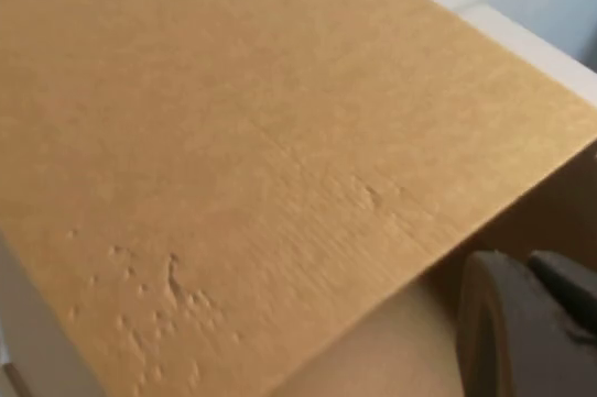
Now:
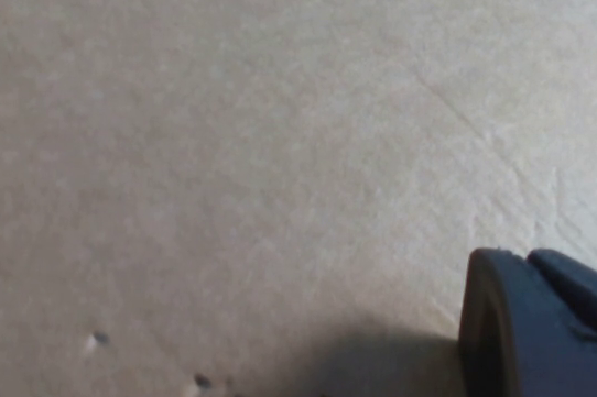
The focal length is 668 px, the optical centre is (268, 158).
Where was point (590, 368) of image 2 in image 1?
on the gripper
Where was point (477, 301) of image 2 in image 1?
on the gripper
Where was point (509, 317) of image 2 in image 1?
on the gripper
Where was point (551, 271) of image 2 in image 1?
on the gripper
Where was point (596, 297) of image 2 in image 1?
on the gripper
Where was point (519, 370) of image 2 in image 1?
on the gripper
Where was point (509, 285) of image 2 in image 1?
on the gripper
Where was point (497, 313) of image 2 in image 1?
on the gripper
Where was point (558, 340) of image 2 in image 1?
on the gripper
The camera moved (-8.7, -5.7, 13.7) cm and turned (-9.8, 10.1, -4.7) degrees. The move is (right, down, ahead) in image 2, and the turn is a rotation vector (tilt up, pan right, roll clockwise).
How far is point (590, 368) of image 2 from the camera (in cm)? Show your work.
Match in image 1: it moves with the camera, so can't triangulate
Estimated depth ≈ 7.9 cm
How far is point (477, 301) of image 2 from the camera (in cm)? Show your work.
Match in image 1: it moves with the camera, so can't triangulate
Estimated depth ≈ 10.8 cm
